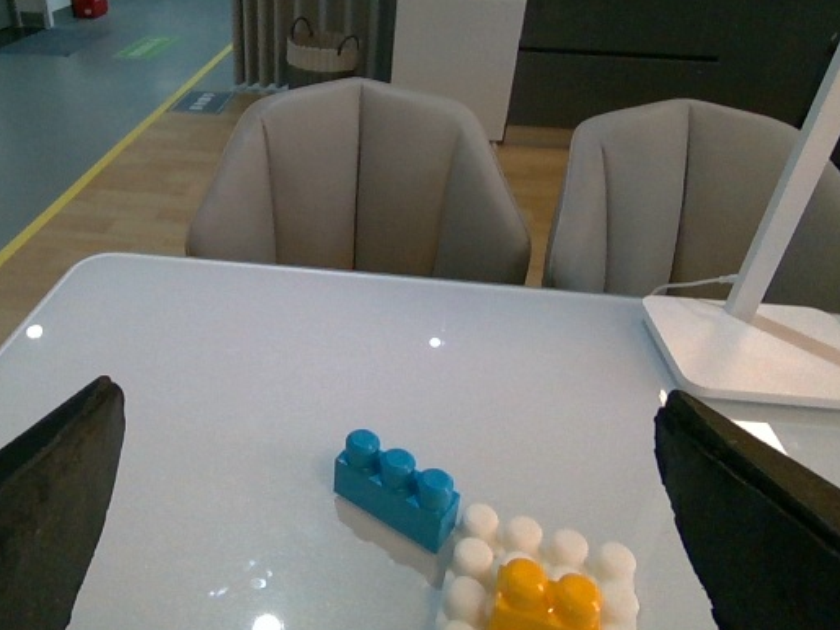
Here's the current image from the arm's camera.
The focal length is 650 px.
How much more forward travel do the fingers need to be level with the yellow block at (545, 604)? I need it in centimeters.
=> 15.9
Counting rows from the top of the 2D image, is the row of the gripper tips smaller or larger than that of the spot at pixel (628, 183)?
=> larger
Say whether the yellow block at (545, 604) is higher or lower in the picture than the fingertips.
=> lower
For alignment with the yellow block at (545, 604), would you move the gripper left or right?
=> right
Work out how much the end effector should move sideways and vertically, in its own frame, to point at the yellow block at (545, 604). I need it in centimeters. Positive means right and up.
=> [12.4, -30.2]
